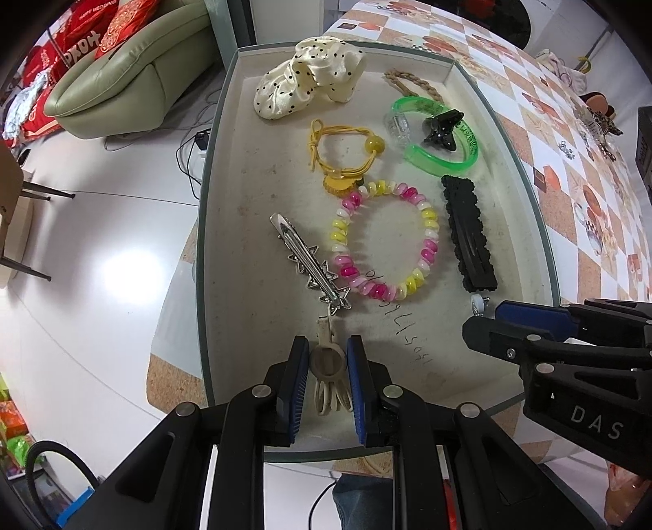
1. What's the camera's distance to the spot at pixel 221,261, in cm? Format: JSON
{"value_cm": 12.9}
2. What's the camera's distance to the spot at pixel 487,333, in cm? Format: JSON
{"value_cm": 10.7}
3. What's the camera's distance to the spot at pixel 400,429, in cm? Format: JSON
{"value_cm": 6.2}
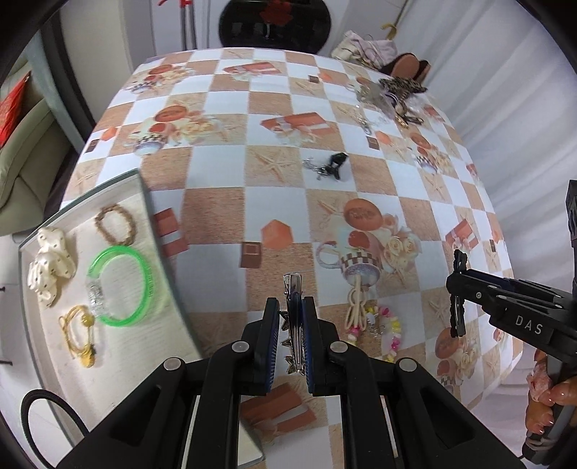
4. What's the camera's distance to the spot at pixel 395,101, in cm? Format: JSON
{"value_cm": 34.4}
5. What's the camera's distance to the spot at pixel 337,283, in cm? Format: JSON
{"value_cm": 21.7}
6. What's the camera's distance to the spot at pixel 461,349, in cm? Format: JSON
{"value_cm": 22.1}
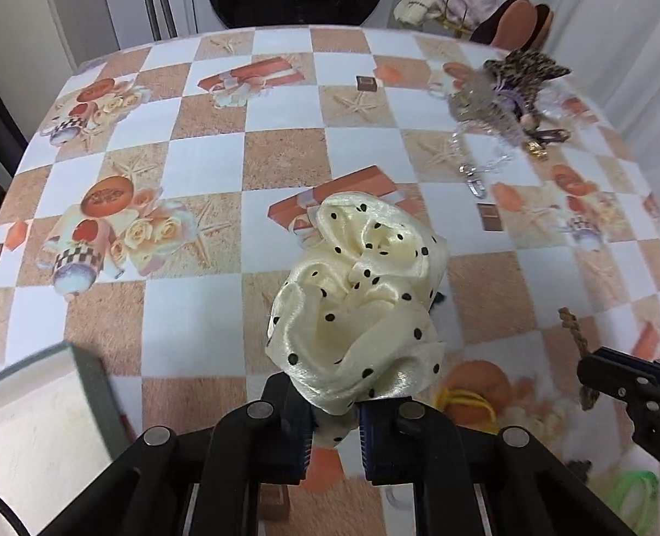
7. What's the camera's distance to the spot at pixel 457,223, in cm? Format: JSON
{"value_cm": 23.8}
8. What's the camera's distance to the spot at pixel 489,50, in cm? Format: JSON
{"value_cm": 36.8}
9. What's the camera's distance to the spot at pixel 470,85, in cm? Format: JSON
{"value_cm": 28.3}
